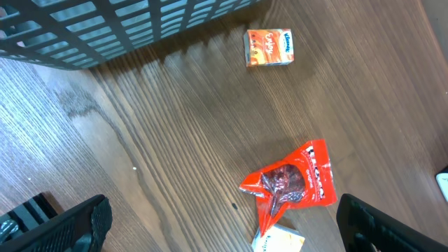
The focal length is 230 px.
- forward distance from the jaw tips along the gripper's axis to the red snack packet at 290,185 (mm): 198
- the red snack packet at 290,185 horizontal side vs hand: right
